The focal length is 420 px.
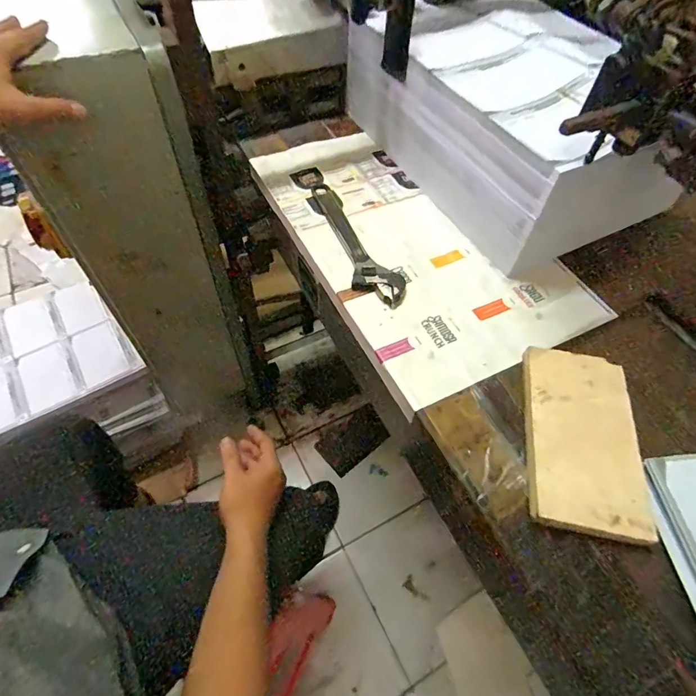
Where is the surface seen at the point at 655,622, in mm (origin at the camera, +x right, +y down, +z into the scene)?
(261, 233, 358)

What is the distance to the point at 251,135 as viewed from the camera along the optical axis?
67.9 cm

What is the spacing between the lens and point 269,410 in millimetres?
1162

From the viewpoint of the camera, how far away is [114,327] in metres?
0.894

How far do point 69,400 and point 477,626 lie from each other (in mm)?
950

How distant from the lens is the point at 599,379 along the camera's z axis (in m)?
0.433

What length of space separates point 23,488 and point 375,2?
914 mm

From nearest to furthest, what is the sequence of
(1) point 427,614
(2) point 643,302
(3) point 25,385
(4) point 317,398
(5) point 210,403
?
(2) point 643,302
(3) point 25,385
(1) point 427,614
(5) point 210,403
(4) point 317,398

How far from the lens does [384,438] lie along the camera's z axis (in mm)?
1122

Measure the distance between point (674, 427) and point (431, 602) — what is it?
674 mm

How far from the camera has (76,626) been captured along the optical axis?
12.05 inches

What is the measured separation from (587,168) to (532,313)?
24.3cm

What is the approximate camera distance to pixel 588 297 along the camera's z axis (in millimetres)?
516

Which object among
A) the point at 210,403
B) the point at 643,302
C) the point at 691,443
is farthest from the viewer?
the point at 210,403

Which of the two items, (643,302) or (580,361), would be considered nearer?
(580,361)

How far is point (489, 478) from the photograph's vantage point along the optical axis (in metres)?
0.395

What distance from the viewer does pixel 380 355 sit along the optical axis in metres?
0.473

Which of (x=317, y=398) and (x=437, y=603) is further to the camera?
(x=317, y=398)

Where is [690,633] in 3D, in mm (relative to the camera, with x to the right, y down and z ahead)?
(276, 231, 340)

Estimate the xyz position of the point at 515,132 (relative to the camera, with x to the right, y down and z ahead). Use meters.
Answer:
(0.184, -0.236, 0.461)

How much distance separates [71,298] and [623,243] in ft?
3.447

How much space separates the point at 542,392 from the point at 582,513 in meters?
0.115

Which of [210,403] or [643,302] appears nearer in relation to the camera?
[643,302]
